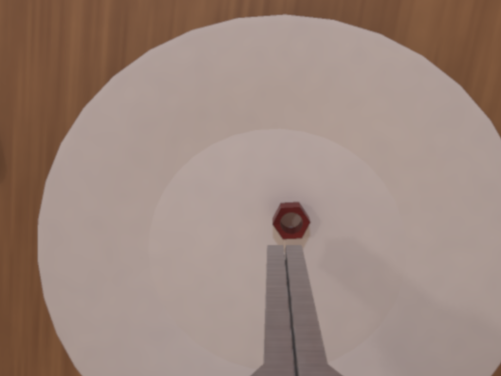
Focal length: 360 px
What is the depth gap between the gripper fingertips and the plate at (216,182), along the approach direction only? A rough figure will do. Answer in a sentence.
The along-axis distance from the fingertips to the plate works out to 0.04 m.

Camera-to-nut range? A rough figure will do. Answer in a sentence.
From the lens, the nut is about 0.18 m away.

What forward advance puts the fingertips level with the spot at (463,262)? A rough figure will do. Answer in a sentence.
The axial distance from the jaws to the spot at (463,262) is 0.02 m.

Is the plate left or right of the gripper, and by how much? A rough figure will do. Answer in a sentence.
The left-right offset of the plate with respect to the end effector is 0.03 m left.

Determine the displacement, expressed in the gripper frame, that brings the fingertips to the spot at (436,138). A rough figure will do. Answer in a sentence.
The TCP reaches the spot at (436,138) after a tool-frame translation of 0.07 m right, 0.04 m up and 0.04 m forward.

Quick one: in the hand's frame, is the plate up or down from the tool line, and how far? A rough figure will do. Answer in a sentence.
On the wrist cam picture, the plate is away from where the fingers aim, vertically, by 0.01 m up.

